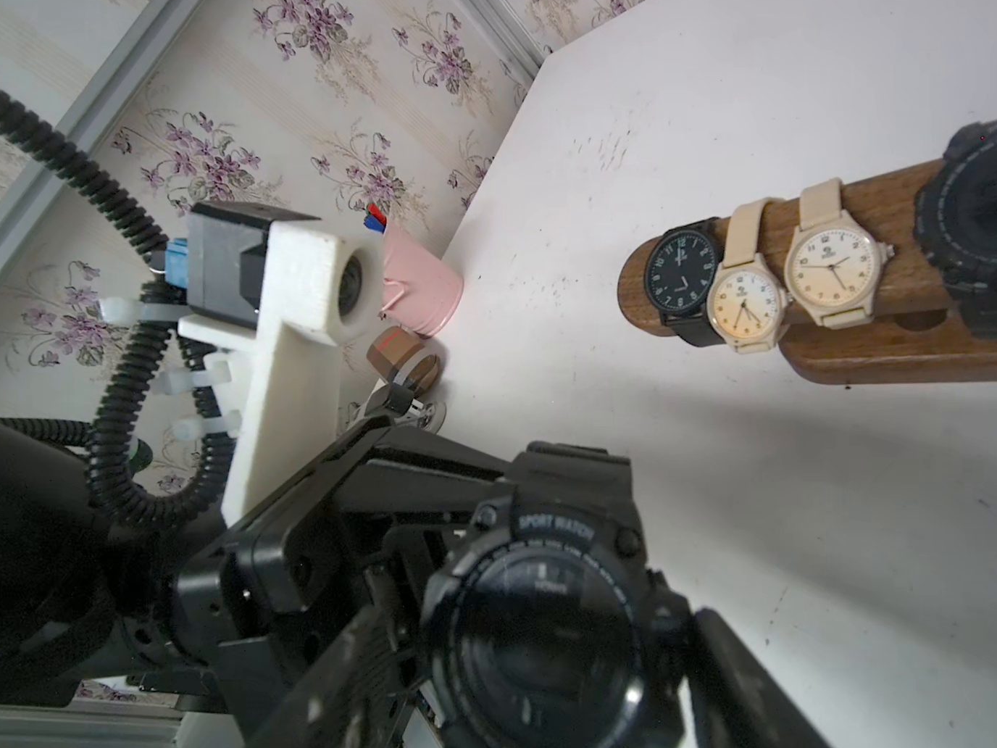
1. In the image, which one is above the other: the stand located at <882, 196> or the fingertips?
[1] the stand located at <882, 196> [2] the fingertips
1
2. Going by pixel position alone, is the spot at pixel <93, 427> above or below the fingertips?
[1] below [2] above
2
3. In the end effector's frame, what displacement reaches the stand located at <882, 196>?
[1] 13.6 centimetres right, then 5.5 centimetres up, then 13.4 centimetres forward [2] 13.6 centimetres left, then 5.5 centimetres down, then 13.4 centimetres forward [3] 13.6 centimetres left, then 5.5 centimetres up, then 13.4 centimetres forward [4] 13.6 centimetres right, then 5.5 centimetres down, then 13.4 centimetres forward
1
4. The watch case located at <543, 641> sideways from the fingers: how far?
0.2 centimetres right.
